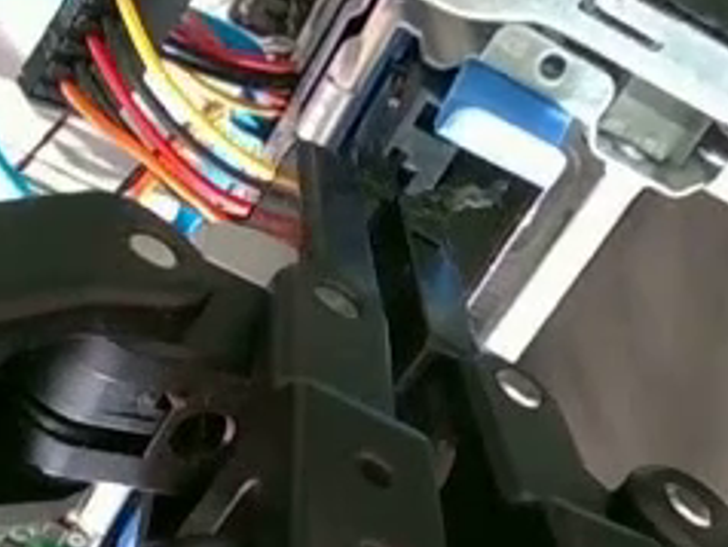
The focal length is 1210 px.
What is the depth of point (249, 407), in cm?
10.7
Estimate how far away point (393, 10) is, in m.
0.169
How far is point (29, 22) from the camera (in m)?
0.317
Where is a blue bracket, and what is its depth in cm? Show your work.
Location: (494, 105)
Edges: (447, 92), (564, 153)
Size in pixels = sqrt((564 - 447)^2 + (153 - 92)^2) = 132 px
Real size: about 1.7 cm
Distance from the camera = focal length * real size / size in pixels = 1210 * 1.7 / 132 = 15.6 cm
